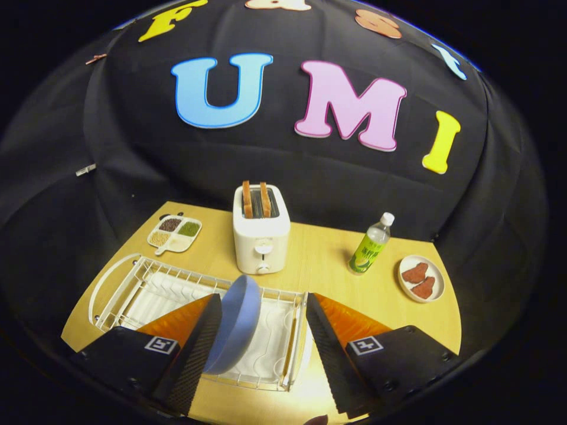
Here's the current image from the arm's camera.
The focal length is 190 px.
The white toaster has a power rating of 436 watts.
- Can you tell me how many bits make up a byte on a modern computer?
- Eight bits
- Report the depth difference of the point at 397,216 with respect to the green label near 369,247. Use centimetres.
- Approx. 29.3 cm
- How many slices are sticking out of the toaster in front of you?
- Two slices
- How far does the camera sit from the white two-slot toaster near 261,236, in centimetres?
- Approx. 38.2 cm
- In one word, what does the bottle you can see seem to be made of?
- Plastic
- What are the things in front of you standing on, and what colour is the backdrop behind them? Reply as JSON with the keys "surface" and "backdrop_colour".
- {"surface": "wooden table", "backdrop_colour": "black"}
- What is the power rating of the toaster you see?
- The toaster has a power rating of 436 watts.
